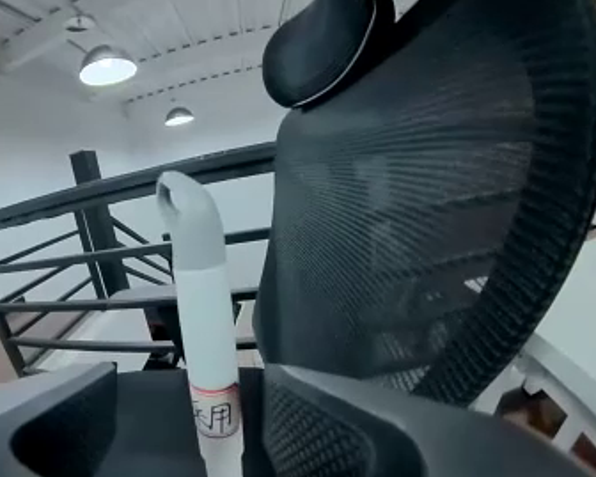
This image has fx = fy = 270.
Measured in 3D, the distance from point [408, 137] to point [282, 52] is 12.3 in.
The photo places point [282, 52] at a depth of 14.5 in.
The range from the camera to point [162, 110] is 189.0 in.
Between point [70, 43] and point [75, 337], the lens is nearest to point [75, 337].
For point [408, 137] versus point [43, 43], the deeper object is point [43, 43].
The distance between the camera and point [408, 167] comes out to 6.4 in.
